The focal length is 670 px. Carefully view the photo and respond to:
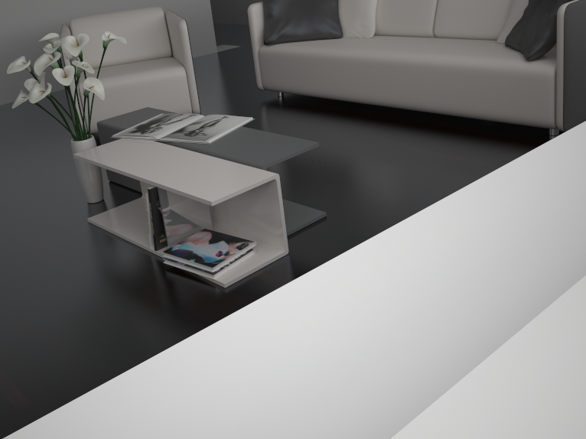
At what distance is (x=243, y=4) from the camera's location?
839 centimetres

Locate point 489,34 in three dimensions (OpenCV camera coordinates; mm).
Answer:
(1156, -1084, 3851)

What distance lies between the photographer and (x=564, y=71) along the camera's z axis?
3057 mm

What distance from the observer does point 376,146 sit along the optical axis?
347 centimetres

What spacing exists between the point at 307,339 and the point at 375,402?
7 centimetres

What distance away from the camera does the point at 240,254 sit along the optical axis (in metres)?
2.44

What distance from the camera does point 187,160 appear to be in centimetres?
259

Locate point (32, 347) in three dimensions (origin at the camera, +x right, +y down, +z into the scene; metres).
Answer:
(-0.79, 0.38, 2.10)

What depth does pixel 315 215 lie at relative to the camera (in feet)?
8.93

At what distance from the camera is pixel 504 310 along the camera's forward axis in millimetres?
446

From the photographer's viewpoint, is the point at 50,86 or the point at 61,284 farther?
the point at 50,86

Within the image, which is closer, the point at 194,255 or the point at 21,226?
the point at 194,255

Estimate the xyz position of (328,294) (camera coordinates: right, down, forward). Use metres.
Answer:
(0.03, 0.05, 0.49)

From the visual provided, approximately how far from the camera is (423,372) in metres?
0.40

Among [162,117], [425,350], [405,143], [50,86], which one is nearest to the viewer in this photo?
[425,350]

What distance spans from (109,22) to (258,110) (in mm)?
1192

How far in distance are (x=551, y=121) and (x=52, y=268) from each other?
233 centimetres

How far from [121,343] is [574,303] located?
6.16ft

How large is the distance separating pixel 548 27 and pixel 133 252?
216cm

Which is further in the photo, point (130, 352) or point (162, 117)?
point (162, 117)

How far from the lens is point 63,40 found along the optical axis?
275 cm

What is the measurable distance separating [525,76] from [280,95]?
1932 millimetres

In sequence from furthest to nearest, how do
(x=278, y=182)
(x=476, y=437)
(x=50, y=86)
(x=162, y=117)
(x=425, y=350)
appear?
(x=162, y=117) → (x=50, y=86) → (x=278, y=182) → (x=425, y=350) → (x=476, y=437)
